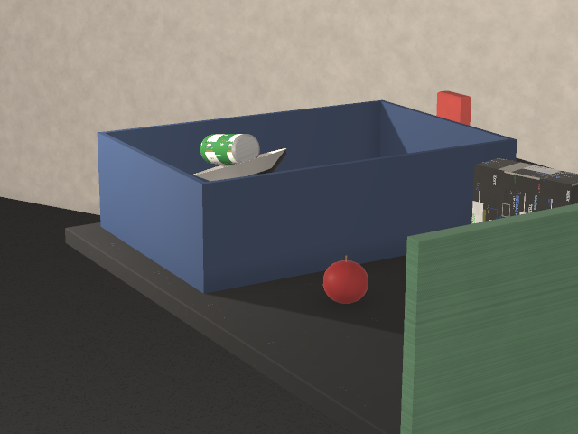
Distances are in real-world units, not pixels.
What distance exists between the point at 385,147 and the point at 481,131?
0.996ft

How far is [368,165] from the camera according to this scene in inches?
77.69

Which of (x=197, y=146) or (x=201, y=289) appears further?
(x=197, y=146)

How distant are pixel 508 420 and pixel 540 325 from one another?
4.59 inches

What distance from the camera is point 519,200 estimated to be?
1768 millimetres

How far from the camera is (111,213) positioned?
2.15 metres

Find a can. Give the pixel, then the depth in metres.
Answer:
[229, 148], 2.096 metres

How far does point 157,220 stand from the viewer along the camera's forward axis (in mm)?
1985

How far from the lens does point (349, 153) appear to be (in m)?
2.43

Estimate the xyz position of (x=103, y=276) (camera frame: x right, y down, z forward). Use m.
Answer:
(-0.714, 0.228, 4.796)

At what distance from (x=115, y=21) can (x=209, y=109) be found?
581mm

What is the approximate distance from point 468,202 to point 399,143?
1.110ft

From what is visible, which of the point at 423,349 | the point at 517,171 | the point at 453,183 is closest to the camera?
the point at 423,349

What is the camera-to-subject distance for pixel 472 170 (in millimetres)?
2088

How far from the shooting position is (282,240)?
6.314 feet

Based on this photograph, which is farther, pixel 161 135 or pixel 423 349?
pixel 161 135

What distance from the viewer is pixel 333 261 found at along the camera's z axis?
1.99 metres

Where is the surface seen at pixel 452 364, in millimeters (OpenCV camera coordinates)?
(181, 163, 1376)
